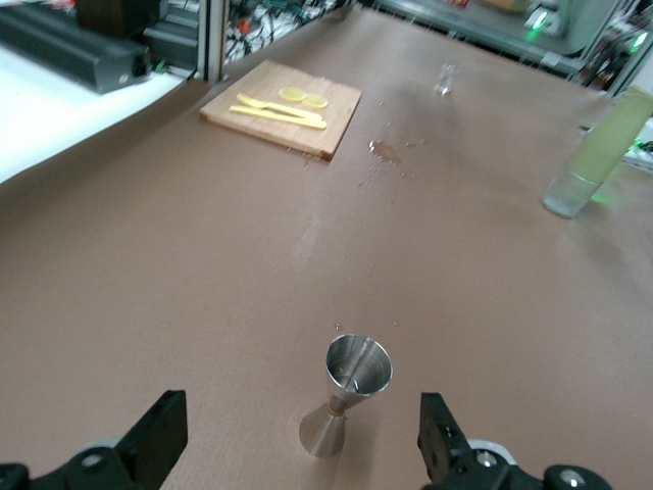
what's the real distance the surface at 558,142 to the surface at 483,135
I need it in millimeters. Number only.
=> 257
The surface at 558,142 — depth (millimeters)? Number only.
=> 1043
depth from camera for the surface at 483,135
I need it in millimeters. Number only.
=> 948
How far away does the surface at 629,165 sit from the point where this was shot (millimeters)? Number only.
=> 1047
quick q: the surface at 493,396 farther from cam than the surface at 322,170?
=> No.
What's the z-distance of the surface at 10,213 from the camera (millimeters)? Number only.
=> 438
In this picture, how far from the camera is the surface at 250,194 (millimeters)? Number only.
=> 566
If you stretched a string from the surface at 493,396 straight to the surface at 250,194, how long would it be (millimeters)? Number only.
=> 399
